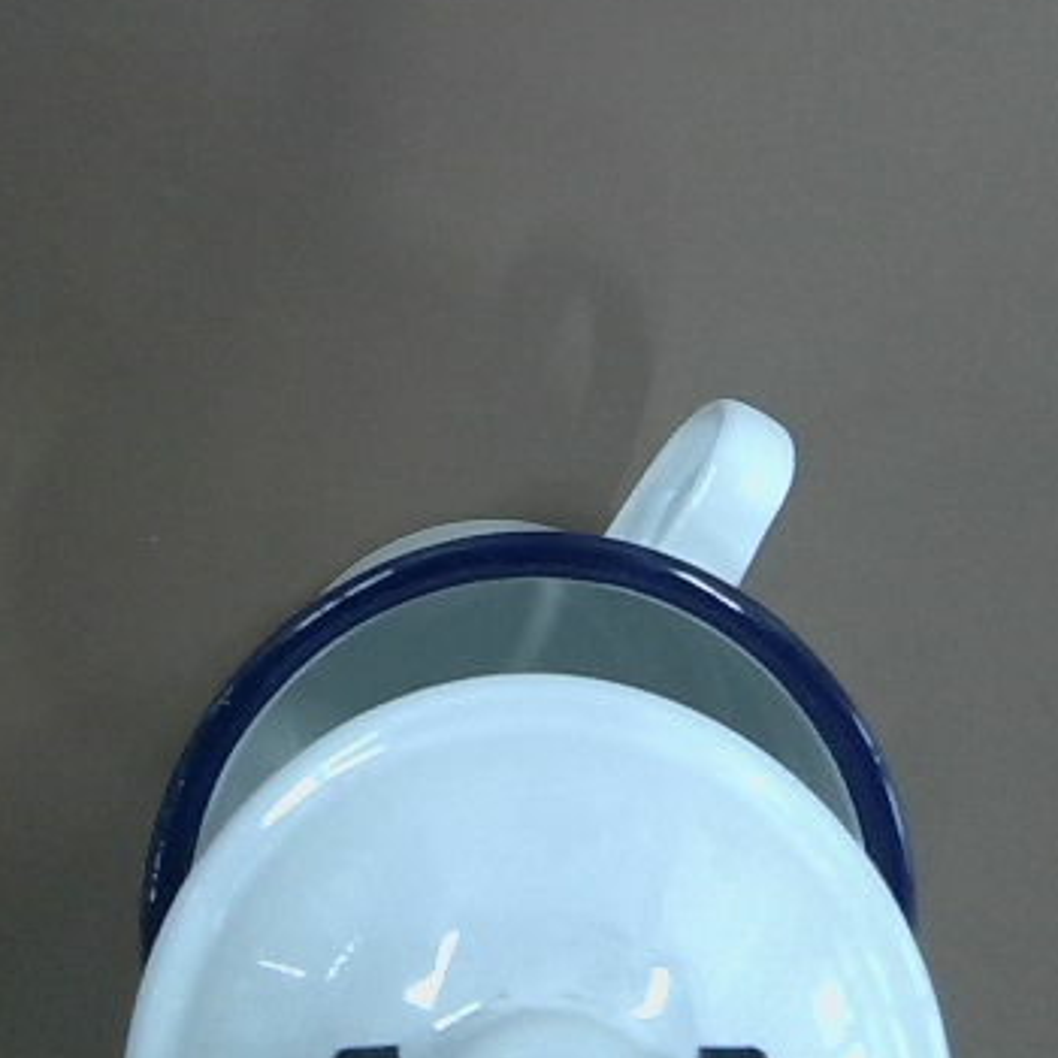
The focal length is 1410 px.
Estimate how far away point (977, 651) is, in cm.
30.1
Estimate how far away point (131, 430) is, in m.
0.296
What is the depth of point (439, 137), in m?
0.300
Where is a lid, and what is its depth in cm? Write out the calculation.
Position in the image: (542, 878)
Endpoints: (188, 882), (881, 882)
Apparent size = 881 - 188 = 693 px
Real size ≈ 8.5 cm
Distance = focal length * real size / apparent size = 1410 * 8.5 / 693 = 17.3 cm
